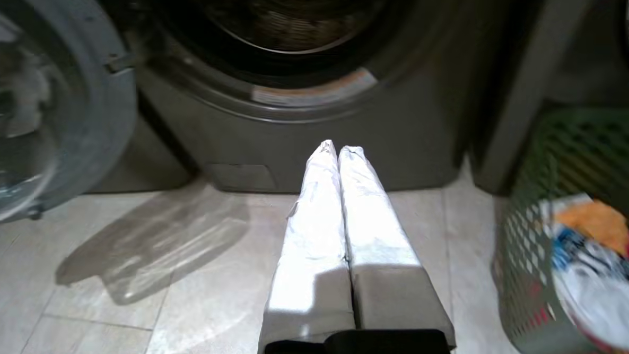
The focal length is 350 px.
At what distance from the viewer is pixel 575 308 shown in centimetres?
57.7

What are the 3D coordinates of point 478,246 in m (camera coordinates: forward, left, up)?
(0.787, -0.369, -0.157)

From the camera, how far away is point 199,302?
82.0 cm

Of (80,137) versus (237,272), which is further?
(237,272)

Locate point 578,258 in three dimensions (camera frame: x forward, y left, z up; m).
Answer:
(0.636, -0.483, -0.149)

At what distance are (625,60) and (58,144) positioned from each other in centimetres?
89.3

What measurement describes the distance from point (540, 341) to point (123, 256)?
37.91 inches

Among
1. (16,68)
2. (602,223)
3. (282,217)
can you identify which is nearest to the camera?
(16,68)

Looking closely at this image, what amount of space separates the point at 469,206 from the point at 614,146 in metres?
0.30

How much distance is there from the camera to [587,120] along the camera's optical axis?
58.4 cm

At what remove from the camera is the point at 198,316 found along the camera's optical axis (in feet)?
2.63

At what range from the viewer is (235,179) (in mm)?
912

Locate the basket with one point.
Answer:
(523, 235)

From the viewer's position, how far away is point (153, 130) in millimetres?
842

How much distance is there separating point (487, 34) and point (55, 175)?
0.78 metres

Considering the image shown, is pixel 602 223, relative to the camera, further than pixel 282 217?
No

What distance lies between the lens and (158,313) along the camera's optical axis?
32.29 inches

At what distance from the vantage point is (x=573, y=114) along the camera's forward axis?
1.911ft
